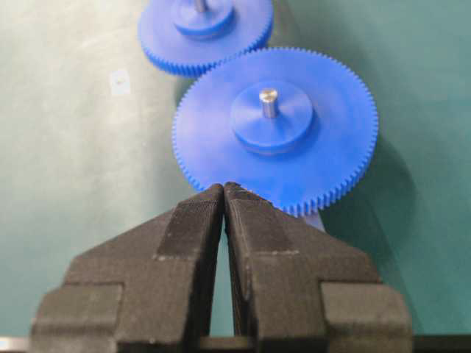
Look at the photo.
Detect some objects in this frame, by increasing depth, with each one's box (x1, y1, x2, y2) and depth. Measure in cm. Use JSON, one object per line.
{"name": "metal shaft", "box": [259, 88, 279, 118], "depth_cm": 32.1}
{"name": "blue plastic gear", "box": [172, 49, 378, 216], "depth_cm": 32.7}
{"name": "blue plastic gear", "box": [138, 0, 274, 77], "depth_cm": 40.4}

